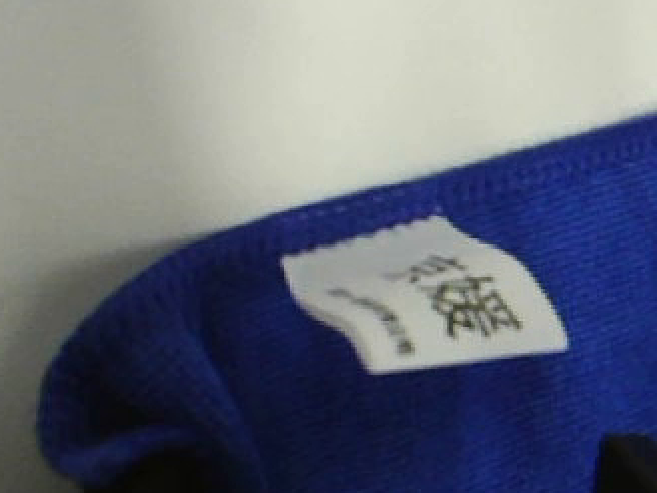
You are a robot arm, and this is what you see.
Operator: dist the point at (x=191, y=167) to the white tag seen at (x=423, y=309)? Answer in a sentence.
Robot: It comes to 38 millimetres.
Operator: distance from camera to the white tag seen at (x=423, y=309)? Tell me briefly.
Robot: Close to 109 millimetres.
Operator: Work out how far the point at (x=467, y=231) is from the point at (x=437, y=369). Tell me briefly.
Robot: About 20 millimetres apart.
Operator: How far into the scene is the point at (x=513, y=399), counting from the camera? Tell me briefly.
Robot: 143 millimetres from the camera.
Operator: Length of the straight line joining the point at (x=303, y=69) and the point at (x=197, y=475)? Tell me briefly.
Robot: About 55 millimetres apart.
